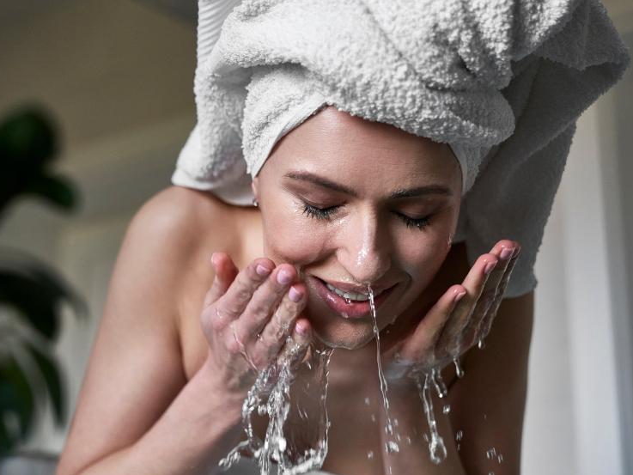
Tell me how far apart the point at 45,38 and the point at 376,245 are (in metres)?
2.39

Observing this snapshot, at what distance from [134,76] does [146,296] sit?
1.67 meters

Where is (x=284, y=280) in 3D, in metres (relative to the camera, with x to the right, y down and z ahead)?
(-0.03, 0.04, 0.58)

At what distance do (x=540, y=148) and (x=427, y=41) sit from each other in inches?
9.9

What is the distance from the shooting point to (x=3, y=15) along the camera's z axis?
2.53 metres

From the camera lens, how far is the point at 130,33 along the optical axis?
7.45 ft

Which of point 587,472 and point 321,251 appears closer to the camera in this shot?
point 321,251

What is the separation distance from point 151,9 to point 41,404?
4.46 ft

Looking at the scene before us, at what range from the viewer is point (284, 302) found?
0.60 m

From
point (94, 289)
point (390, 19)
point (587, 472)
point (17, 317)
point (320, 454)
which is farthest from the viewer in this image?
point (94, 289)

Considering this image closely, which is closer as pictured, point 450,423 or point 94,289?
point 450,423

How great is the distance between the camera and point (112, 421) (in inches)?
30.4

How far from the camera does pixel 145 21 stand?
2232mm

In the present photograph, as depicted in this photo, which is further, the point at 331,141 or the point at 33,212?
the point at 33,212

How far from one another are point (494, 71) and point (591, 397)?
1.30 feet

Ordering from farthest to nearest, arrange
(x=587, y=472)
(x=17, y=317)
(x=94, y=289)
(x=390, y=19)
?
(x=94, y=289) → (x=17, y=317) → (x=587, y=472) → (x=390, y=19)

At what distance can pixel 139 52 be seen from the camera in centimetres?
226

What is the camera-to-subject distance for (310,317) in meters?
0.65

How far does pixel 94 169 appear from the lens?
230 centimetres

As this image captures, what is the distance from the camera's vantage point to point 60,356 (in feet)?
7.81

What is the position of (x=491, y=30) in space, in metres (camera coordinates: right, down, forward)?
(0.15, -0.18, 0.53)

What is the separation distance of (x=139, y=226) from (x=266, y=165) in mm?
266

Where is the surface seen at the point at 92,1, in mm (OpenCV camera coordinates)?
(-860, -906, 2398)
